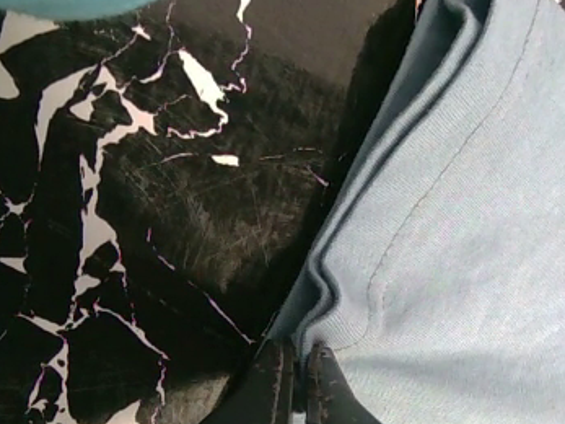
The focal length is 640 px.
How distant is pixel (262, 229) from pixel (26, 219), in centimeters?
4.9
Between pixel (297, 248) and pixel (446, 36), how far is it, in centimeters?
6.1
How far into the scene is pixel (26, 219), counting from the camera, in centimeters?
11.7
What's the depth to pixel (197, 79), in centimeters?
12.8
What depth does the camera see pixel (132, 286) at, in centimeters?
13.0
